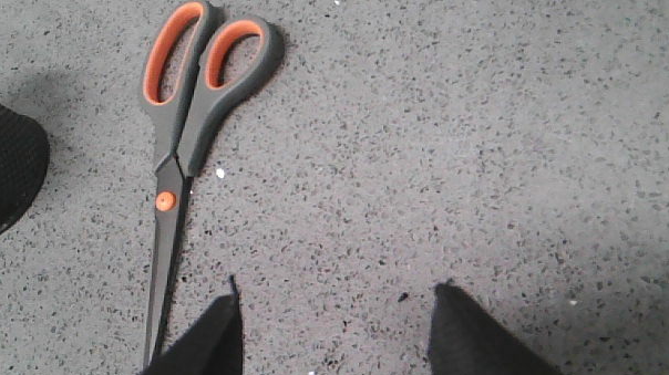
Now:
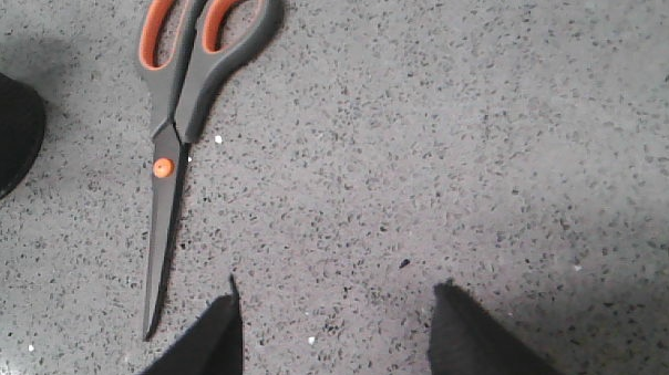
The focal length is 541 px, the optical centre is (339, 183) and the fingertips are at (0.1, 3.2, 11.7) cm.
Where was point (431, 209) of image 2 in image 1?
[429, 243]
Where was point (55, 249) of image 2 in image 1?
[57, 282]
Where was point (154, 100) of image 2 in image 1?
[157, 134]
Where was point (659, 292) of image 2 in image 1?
[653, 327]
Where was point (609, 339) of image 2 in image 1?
[606, 373]
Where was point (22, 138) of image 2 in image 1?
[26, 171]
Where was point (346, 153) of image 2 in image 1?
[345, 186]
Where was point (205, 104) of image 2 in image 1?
[207, 138]
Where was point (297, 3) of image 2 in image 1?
[297, 40]
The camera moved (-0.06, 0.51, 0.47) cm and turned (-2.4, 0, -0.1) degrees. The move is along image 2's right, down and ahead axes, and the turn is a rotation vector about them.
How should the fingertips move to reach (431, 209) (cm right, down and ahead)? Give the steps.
Match in image 1: (429, 243)
Lens distortion: small
Without the rotation = (429, 243) rotated by (2.4, 0, 0.1) degrees = (429, 220)
Parallax in y = 220 - 209 = 11 px
Pixels from centre = 220 - 183 = 37 px
Depth = (focal length * move down - pixels from centre * move ahead) / parallax = (541 * 0.51 - 37 * 0.47) / 11 = (275.91 - 17.39) / 11 = 258.52 / 11 = 23.5 cm
Right of the camera = (x - centre x) * depth / focal length = (431 - 339) * 23.5 / 541 = 4.0 cm
Down from the camera = (y - centre y) * depth / focal length = (209 - 183) * 23.5 / 541 = 1.1 cm
From the fingertips = (right, down, depth) - fingertips = (4.0, 1.1, 23.5) - (0.1, 3.2, 11.7) = (3.9, -2.1, 11.8) cm
Between the fingers? no
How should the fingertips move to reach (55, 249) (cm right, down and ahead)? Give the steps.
Match in image 1: (57, 282)
Lens distortion: small
Without the rotation = (57, 282) rotated by (2.4, 0, 0.1) degrees = (59, 258)
Parallax in y = 258 - 249 = 9 px, too small to triangulate
Depth by eye ≈ 27.8 cm
Right of the camera ≈ -14.4 cm
Down from the camera ≈ 3.4 cm
From the fingertips = (right, down, depth) - fingertips = (-14.4, 3.4, 27.8) - (0.1, 3.2, 11.7) = (-14.5, 0.2, 16.1) cm
Between the fingers? no
